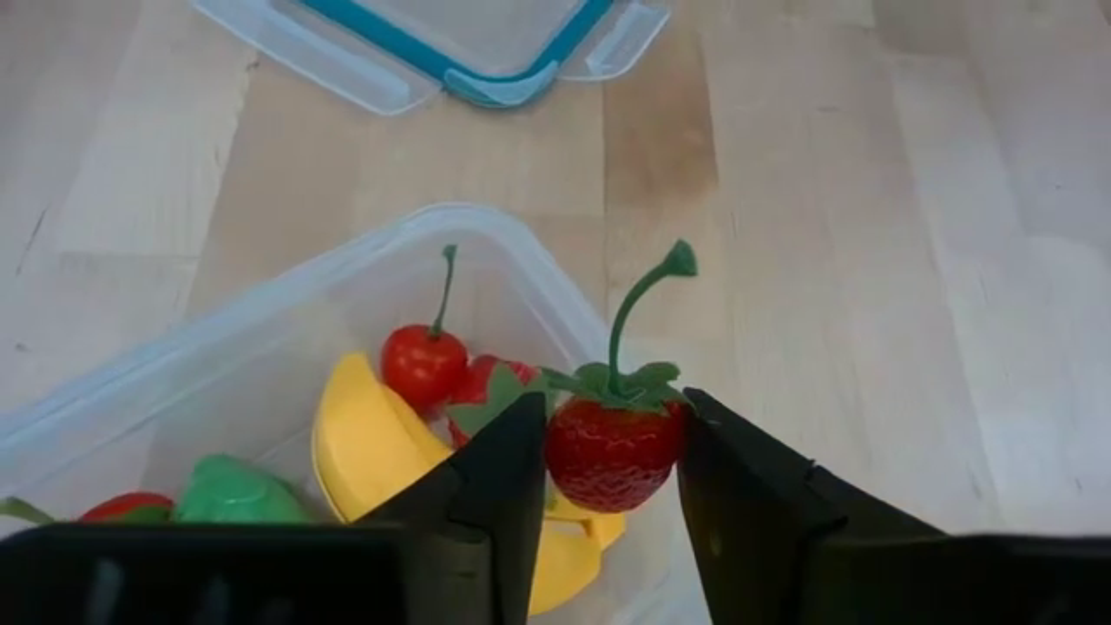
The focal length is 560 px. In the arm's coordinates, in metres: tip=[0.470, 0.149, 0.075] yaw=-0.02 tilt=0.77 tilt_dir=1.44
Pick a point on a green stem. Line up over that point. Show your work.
Green stem: pixel (441, 308)
Spot straight below the gripper: (612, 416)
Error right in the image: about -0.041 m
Error up in the image: about 0.044 m
Image right, in the arm's axes = (cos(yaw), sin(yaw)) = (cos(-0.02), sin(-0.02)) = (1.000, -0.020)
Image up, in the arm's axes = (-sin(yaw), cos(yaw)) = (0.020, 1.000)
Move = error right * image right + error up * image up = -0.041 * (1.000, -0.020) + 0.044 * (0.020, 1.000) = (-0.040, 0.045) m
New position = tip + move = (0.470, 0.149) + (-0.040, 0.045) = (0.430, 0.194) m
Distance to move = sqrt((-0.040)^2 + 0.045^2) = 0.060 m
Lined up before the move (within 0.02 m)? 0.060 >= 0.02, so no
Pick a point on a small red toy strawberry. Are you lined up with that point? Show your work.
Small red toy strawberry: pixel (611, 447)
Spot straight below the gripper: (612, 416)
Error right in the image: about -0.003 m
Error up in the image: about -0.009 m
Image right, in the arm's axes = (cos(yaw), sin(yaw)) = (cos(-0.02), sin(-0.02)) = (1.000, -0.020)
Image up, in the arm's axes = (-sin(yaw), cos(yaw)) = (0.020, 1.000)
Move = error right * image right + error up * image up = -0.003 * (1.000, -0.020) + (-0.009) * (0.020, 1.000) = (-0.003, -0.009) m
New position = tip + move = (0.470, 0.149) + (-0.003, -0.009) = (0.467, 0.140) m
Distance to move = sqrt((-0.003)^2 + (-0.009)^2) = 0.009 m
Lined up (within 0.02 m)? 0.009 < 0.02, so yes
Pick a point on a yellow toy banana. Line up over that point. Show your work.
Yellow toy banana: pixel (375, 455)
Spot straight below the gripper: (612, 416)
Error right in the image: about -0.053 m
Error up in the image: about -0.001 m
Image right, in the arm's axes = (cos(yaw), sin(yaw)) = (cos(-0.02), sin(-0.02)) = (1.000, -0.020)
Image up, in the arm's axes = (-sin(yaw), cos(yaw)) = (0.020, 1.000)
Move = error right * image right + error up * image up = -0.053 * (1.000, -0.020) + (-0.001) * (0.020, 1.000) = (-0.053, 0.000) m
New position = tip + move = (0.470, 0.149) + (-0.053, 0.000) = (0.417, 0.149) m
Distance to move = sqrt((-0.053)^2 + 0.000^2) = 0.053 m
Lined up before the move (within 0.02 m)? 0.053 >= 0.02, so no
